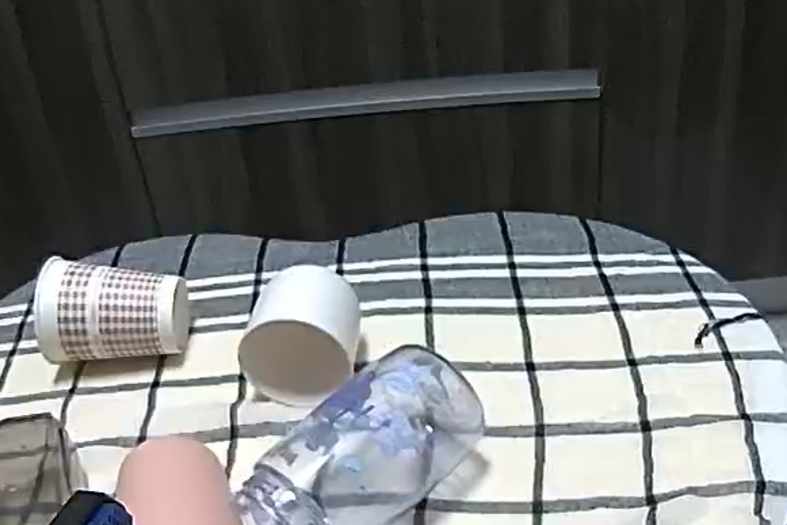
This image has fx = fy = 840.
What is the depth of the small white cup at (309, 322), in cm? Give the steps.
True size ≈ 8.4 cm
Endpoints: (279, 401), (330, 270)
Size in pixels = √((330 - 279)² + (401 - 270)²) = 141 px
Depth = focal length × true size / size in pixels = 840 × 8.4 / 141 = 50.0 cm
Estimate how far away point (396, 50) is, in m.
0.967
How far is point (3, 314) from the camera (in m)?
0.589
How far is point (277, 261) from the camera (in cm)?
62.1
